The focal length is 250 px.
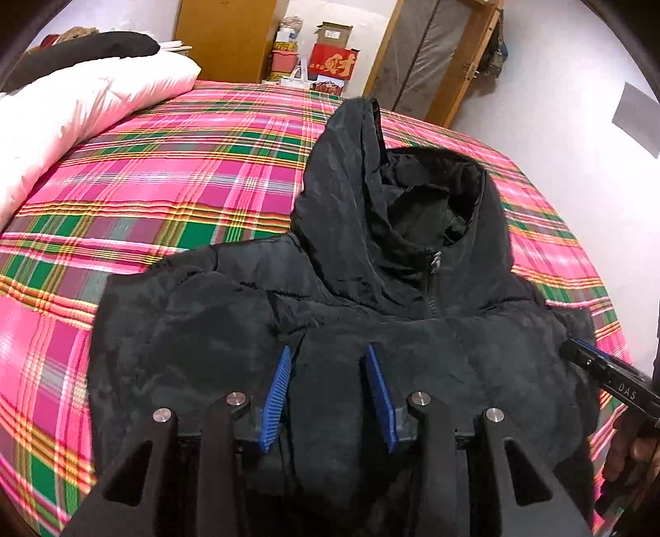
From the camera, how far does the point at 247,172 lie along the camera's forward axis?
1.015 ft

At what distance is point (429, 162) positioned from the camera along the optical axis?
1.006 ft

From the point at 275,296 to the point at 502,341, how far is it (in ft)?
0.552

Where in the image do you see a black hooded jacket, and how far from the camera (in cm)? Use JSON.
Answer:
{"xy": [371, 289], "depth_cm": 18.7}

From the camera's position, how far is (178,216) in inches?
9.20

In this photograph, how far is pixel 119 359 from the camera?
0.313ft

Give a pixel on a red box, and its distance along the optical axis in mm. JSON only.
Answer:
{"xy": [332, 66], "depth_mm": 1654}

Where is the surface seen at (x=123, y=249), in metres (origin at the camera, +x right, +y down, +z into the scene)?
(-0.203, -0.035, 0.192)

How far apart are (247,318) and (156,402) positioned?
0.067 m

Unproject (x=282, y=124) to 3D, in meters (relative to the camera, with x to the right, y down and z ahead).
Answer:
(-0.093, -0.339, 0.461)

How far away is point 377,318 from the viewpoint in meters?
0.177

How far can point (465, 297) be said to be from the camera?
0.679 feet

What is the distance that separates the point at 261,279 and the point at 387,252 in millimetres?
105

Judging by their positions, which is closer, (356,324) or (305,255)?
(356,324)

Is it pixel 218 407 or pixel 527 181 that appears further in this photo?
pixel 527 181

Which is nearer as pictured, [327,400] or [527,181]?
[327,400]

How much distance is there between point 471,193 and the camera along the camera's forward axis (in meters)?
0.266

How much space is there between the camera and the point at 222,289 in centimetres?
14.1

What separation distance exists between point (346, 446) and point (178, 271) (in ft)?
0.441

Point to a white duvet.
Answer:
(82,108)
